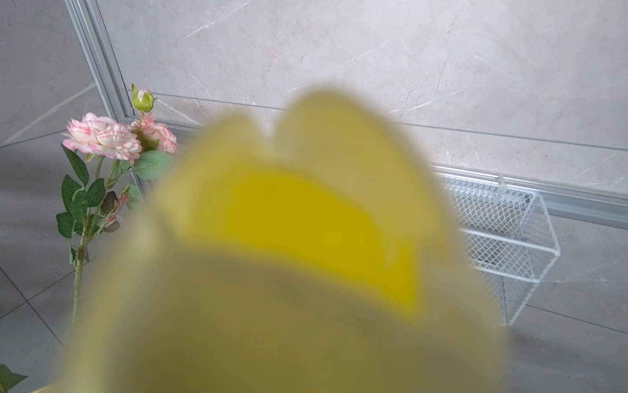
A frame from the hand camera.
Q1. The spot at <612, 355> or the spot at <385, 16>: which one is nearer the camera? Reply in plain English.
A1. The spot at <385, 16> is closer to the camera.

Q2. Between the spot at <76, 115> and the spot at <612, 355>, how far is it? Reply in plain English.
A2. Looks like 101.9 cm.

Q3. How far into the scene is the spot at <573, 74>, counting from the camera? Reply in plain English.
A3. It's 29.0 cm away.

